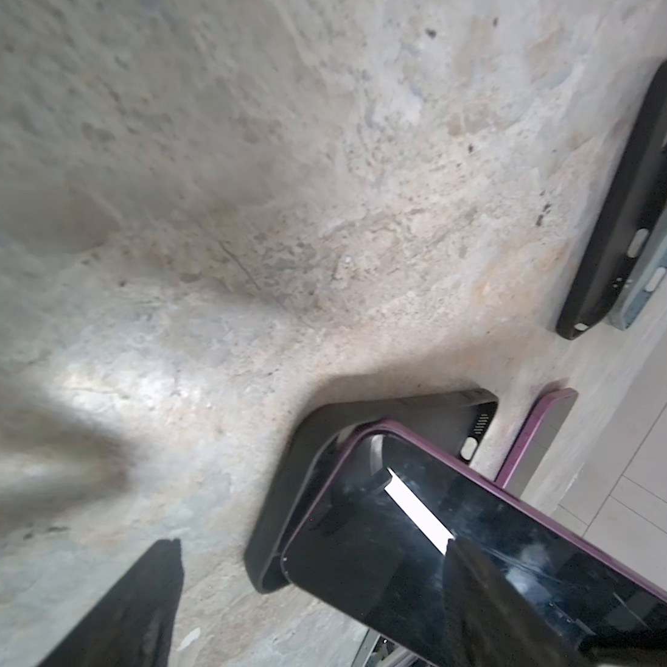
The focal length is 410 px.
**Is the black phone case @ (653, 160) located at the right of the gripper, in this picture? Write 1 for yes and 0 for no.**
1

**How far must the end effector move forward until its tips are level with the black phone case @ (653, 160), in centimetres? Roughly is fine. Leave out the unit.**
18

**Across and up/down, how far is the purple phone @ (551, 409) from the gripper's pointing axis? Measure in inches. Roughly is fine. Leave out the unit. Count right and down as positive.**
[7, 4]

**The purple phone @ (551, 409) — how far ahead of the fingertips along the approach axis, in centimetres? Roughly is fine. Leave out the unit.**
19

